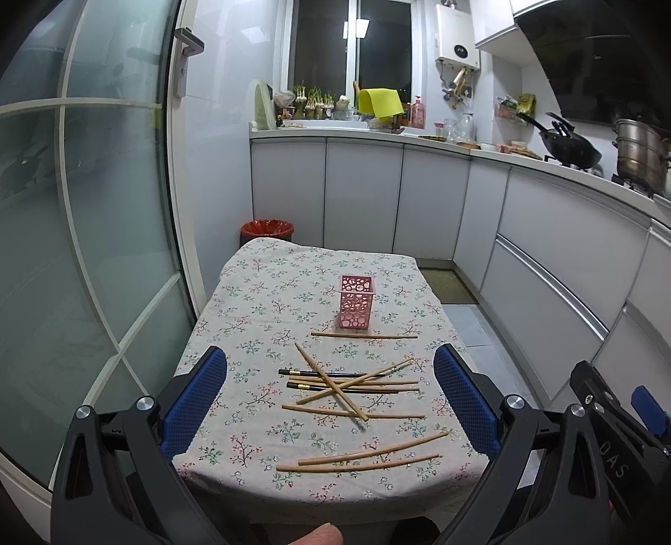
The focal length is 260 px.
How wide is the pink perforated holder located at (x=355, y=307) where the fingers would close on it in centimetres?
6.9
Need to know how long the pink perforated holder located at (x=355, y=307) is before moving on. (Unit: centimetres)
12.4
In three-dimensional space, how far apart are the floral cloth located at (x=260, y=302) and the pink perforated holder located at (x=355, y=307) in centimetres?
25.1
